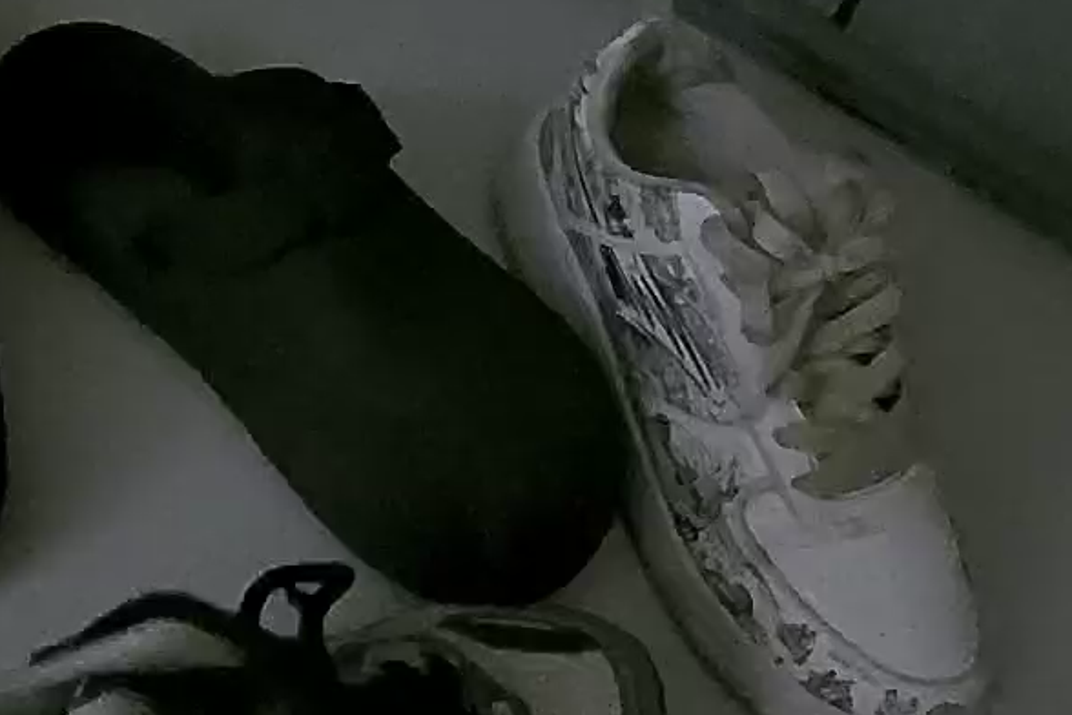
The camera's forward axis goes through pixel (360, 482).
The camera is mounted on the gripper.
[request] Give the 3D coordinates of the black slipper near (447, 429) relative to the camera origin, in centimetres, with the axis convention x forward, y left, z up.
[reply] (43.1, -3.1, 0.7)
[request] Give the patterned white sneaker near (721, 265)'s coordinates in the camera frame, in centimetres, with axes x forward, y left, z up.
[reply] (42.9, -12.1, 6.1)
